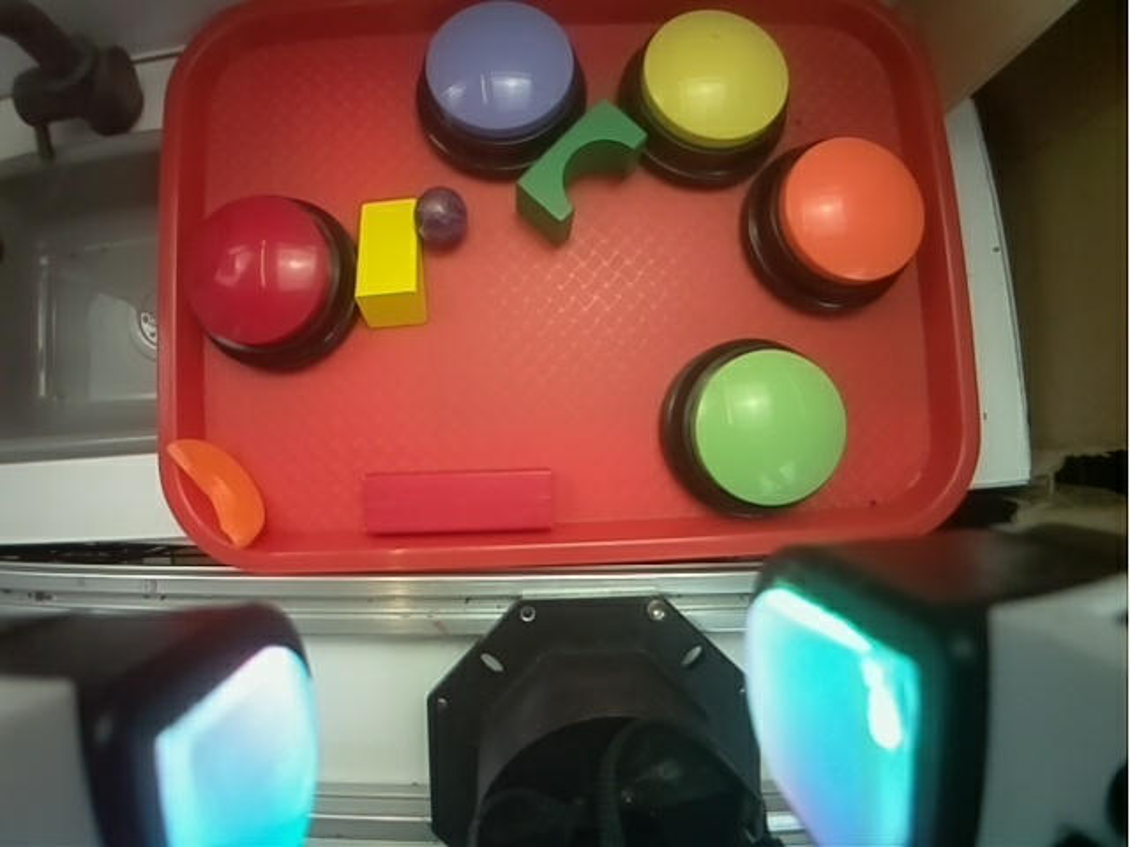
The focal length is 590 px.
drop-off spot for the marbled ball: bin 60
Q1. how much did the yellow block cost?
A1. can't tell from the photo

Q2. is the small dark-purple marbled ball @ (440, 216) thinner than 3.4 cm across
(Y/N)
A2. Y.

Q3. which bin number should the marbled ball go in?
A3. bin 60

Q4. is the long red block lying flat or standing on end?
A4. lying flat

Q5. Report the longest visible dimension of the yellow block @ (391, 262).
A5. Approx. 6.2 cm.

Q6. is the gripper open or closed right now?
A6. it's open

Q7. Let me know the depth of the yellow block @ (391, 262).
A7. Approx. 27.6 cm.

